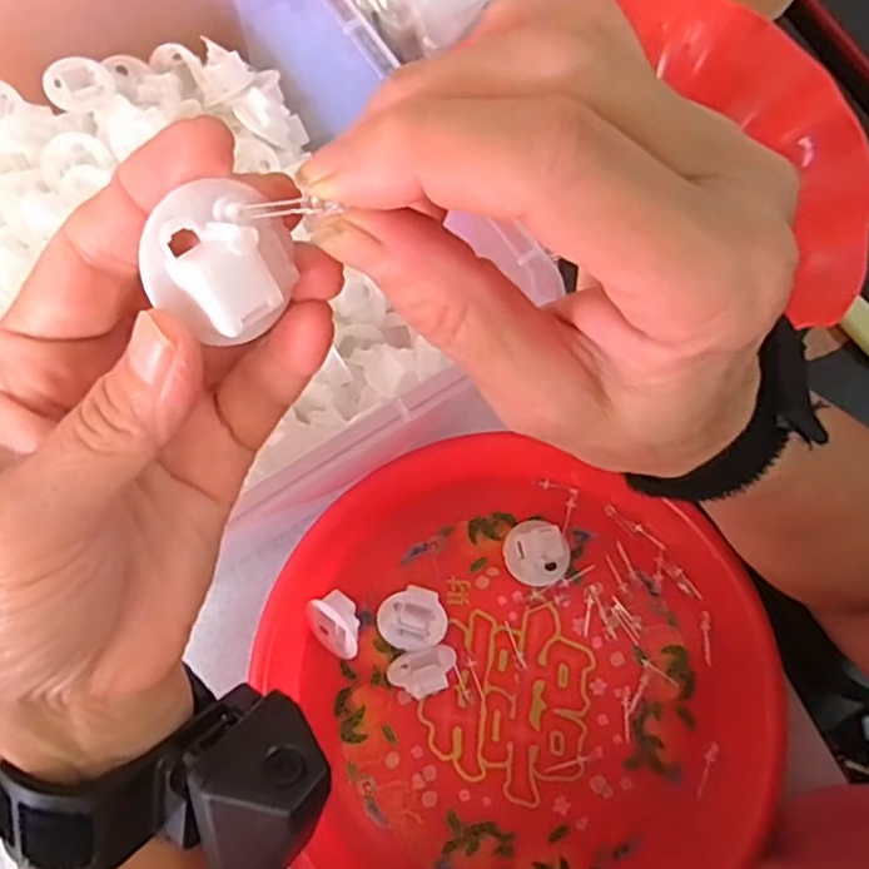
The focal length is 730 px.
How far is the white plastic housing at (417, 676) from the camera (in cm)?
34.7
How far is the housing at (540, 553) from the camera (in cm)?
36.3
